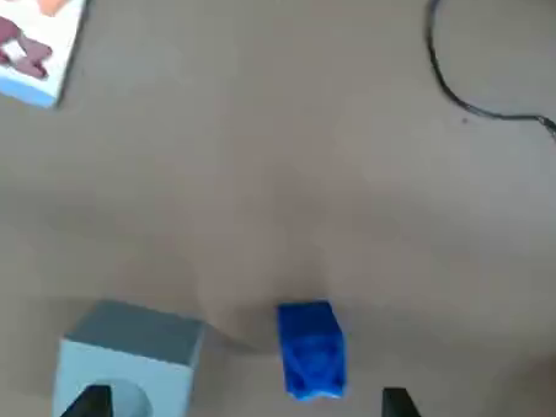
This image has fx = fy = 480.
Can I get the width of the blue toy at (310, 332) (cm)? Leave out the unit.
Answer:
4.5
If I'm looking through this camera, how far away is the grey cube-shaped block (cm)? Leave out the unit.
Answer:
33.6
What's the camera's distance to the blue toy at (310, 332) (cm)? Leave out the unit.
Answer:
35.6
